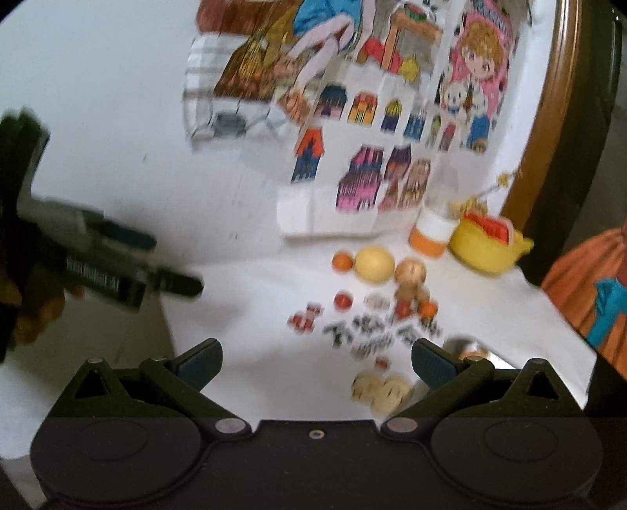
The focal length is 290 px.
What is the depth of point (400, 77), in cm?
36.2
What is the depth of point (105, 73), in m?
0.190
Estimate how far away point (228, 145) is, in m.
0.320
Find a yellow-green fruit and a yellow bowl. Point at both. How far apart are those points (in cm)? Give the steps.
Yellow-green fruit: at (373, 261), depth ≈ 43.4 cm
Yellow bowl: at (471, 245), depth ≈ 55.0 cm
Offset across the image ≈ 24.1 cm
Depth offset = 55.0 − 43.4 = 11.6 cm
Straight-line distance = √(offset across the image² + depth offset²) = √(24.1² + 11.6²) = 26.7 cm
